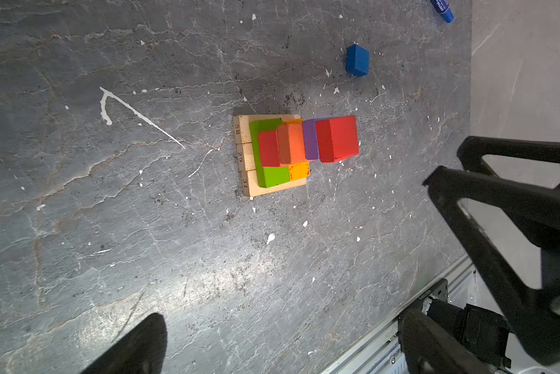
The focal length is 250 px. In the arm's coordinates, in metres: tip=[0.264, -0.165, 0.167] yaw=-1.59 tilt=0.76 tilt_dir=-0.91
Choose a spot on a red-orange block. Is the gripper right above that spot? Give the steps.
Red-orange block: at (290, 133)
Where the gripper would land: (178, 244)
Gap right in the picture ≈ 0.064 m
Gap up in the picture ≈ 0.087 m
Picture right, in the arm's axes = (cos(yaw), sin(yaw)) = (cos(-1.59), sin(-1.59)) = (-0.019, -1.000)
Picture up, in the arm's axes = (-sin(yaw), cos(yaw)) = (1.000, -0.019)
Move = gap right × picture right + gap up × picture up = 0.064 × (-0.019, -1.000) + 0.087 × (1.000, -0.019) = (0.086, -0.066) m
New position = tip + move = (0.264, -0.165) + (0.086, -0.066) = (0.350, -0.231) m
Length of the move = √(0.086² + (-0.066)²) = 0.108 m
Lined up (within 0.02 m)? 0.108 ≥ 0.02, so no
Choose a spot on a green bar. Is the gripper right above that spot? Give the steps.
Green bar: at (270, 176)
Where the gripper would land: (178, 244)
Gap right in the picture ≈ 0.076 m
Gap up in the picture ≈ 0.056 m
Picture right, in the arm's axes = (cos(yaw), sin(yaw)) = (cos(-1.59), sin(-1.59)) = (-0.019, -1.000)
Picture up, in the arm's axes = (-sin(yaw), cos(yaw)) = (1.000, -0.019)
Move = gap right × picture right + gap up × picture up = 0.076 × (-0.019, -1.000) + 0.056 × (1.000, -0.019) = (0.055, -0.077) m
New position = tip + move = (0.264, -0.165) + (0.055, -0.077) = (0.319, -0.242) m
Length of the move = √(0.055² + (-0.077)²) = 0.095 m
Lined up (within 0.02 m)? 0.095 ≥ 0.02, so no
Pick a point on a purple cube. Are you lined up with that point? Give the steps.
Purple cube: at (309, 124)
Where the gripper would land: (178, 244)
Gap right in the picture ≈ 0.075 m
Gap up in the picture ≈ 0.093 m
Picture right, in the arm's axes = (cos(yaw), sin(yaw)) = (cos(-1.59), sin(-1.59)) = (-0.019, -1.000)
Picture up, in the arm's axes = (-sin(yaw), cos(yaw)) = (1.000, -0.019)
Move = gap right × picture right + gap up × picture up = 0.075 × (-0.019, -1.000) + 0.093 × (1.000, -0.019) = (0.092, -0.077) m
New position = tip + move = (0.264, -0.165) + (0.092, -0.077) = (0.356, -0.242) m
Length of the move = √(0.092² + (-0.077)²) = 0.120 m
Lined up (within 0.02 m)? 0.120 ≥ 0.02, so no
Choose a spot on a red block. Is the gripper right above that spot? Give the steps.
Red block: at (336, 131)
Where the gripper would land: (178, 244)
Gap right in the picture ≈ 0.084 m
Gap up in the picture ≈ 0.086 m
Picture right, in the arm's axes = (cos(yaw), sin(yaw)) = (cos(-1.59), sin(-1.59)) = (-0.019, -1.000)
Picture up, in the arm's axes = (-sin(yaw), cos(yaw)) = (1.000, -0.019)
Move = gap right × picture right + gap up × picture up = 0.084 × (-0.019, -1.000) + 0.086 × (1.000, -0.019) = (0.084, -0.086) m
New position = tip + move = (0.264, -0.165) + (0.084, -0.086) = (0.348, -0.251) m
Length of the move = √(0.084² + (-0.086)²) = 0.120 m
Lined up (within 0.02 m)? 0.120 ≥ 0.02, so no
